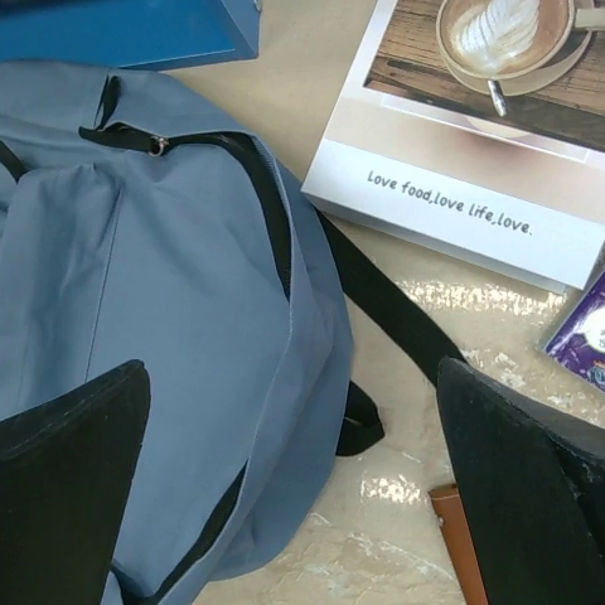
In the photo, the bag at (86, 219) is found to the left of the gripper.
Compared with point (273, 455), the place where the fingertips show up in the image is higher.
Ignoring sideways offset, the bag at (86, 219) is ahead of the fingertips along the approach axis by 17.5 centimeters.
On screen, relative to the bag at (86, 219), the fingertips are lower.
